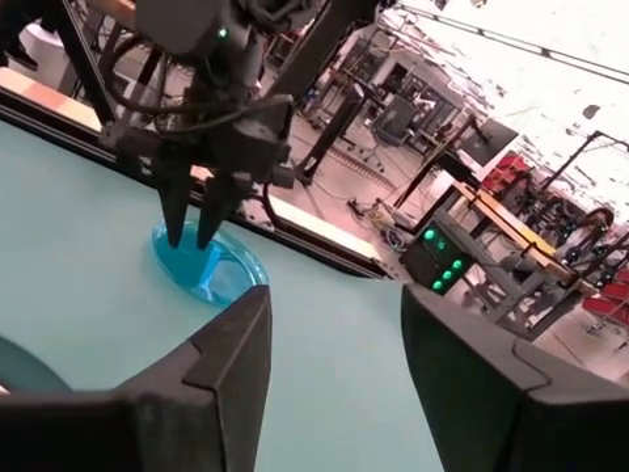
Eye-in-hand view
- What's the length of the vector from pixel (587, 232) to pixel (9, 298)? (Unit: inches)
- ~143.4 inches
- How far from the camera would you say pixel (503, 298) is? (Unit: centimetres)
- ~318.1 centimetres
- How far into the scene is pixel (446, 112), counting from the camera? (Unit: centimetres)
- ~442.0 centimetres
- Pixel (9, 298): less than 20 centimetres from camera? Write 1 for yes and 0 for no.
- 0
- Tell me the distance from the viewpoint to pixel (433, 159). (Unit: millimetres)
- ~3961 millimetres
